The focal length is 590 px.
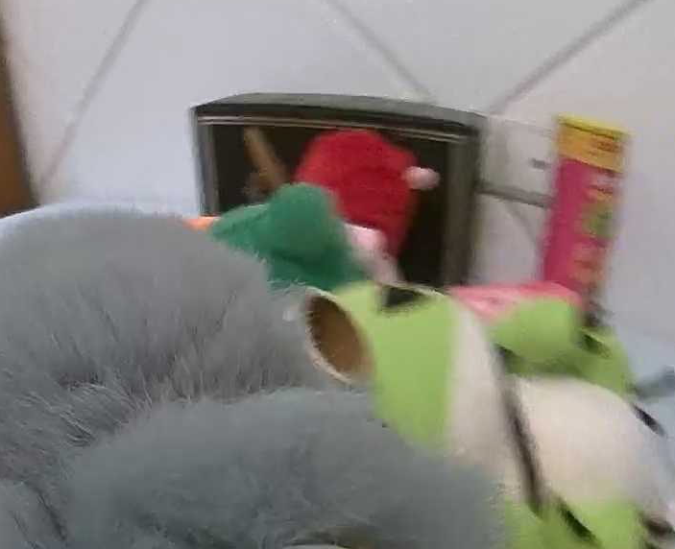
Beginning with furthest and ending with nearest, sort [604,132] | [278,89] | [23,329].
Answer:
[278,89] > [604,132] > [23,329]

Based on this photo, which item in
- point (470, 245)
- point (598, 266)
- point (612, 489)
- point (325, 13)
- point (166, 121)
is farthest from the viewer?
point (166, 121)

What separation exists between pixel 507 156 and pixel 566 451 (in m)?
0.425

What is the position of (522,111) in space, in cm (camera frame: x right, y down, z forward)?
(20.6, -18.2, 60.7)

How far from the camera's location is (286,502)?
0.062 metres

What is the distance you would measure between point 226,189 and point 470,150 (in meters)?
0.251

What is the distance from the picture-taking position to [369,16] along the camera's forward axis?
2.105ft

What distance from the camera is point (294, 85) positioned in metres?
0.716

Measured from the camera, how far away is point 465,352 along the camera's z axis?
0.256m

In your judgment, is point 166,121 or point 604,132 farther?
point 166,121

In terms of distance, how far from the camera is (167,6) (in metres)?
0.740

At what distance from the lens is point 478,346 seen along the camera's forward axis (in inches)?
10.32

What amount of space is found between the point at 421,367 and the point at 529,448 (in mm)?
72

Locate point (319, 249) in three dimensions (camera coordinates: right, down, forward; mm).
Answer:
(-9, -13, 311)

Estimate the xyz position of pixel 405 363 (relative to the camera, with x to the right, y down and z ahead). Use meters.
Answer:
(0.029, 0.036, 0.250)

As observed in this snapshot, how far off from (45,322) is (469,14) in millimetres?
626

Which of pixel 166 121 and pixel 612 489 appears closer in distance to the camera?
pixel 612 489

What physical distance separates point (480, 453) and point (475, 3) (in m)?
0.510

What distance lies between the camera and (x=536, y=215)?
0.633 m

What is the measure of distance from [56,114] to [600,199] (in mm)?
828

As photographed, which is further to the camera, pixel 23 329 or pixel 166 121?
pixel 166 121

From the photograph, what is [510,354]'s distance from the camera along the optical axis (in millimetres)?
281

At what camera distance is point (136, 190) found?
898mm
